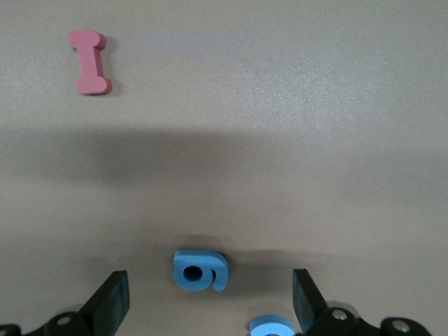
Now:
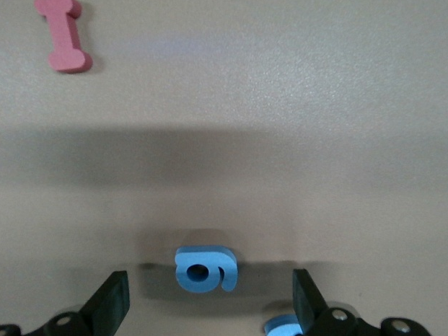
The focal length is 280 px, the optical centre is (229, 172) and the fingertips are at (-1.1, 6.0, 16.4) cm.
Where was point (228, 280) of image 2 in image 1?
[219, 282]
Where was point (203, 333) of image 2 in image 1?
[194, 327]
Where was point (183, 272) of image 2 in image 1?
[180, 272]
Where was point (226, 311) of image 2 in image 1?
[215, 309]
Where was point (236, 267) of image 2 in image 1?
[226, 270]
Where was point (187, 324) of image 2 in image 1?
[180, 318]
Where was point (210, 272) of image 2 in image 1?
[204, 273]
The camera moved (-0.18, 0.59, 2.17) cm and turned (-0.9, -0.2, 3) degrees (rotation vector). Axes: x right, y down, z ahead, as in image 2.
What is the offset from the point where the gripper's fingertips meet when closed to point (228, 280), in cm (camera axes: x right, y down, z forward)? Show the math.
Match in image 1: (219, 282)
Lens distortion: small
Corrected for the turn = (219, 282) rotated by (0.9, 0.2, -3) degrees = (226, 277)
Parallax in y = 277 - 280 = -3 px, too small to triangulate
Estimated depth: about 14.6 cm
Right of the camera = (x - centre x) * depth / focal length = (228 - 229) * 14.6 / 280 = -0.1 cm
Down from the camera = (y - centre y) * depth / focal length = (280 - 172) * 14.6 / 280 = 5.6 cm
From the fingertips = (right, down, depth) - fingertips = (-0.1, 5.6, 14.6) - (-1.1, 6.0, 16.4) = (1.0, -0.4, -1.8) cm
Between the fingers? yes
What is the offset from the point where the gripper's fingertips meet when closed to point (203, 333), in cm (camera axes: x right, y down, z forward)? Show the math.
Match in image 1: (194, 327)
Lens distortion: small
Corrected for the turn = (194, 327) rotated by (0.9, 0.2, -3) degrees = (203, 323)
Parallax in y = 323 - 333 = -10 px
Pixels from centre = 323 - 172 = 151 px
Depth = (focal length * move down - pixels from centre * move ahead) / parallax = (280 * 0.59 - 151 * 2.17) / (-10) = (165.2 - 327.67) / (-10) = -162.47 / (-10) = 16.2 cm
Right of the camera: about -1.6 cm
Down from the camera: about 9.4 cm
From the fingertips = (right, down, depth) - fingertips = (-1.6, 9.4, 16.2) - (-1.1, 6.0, 16.4) = (-0.5, 3.4, -0.2) cm
Between the fingers? no
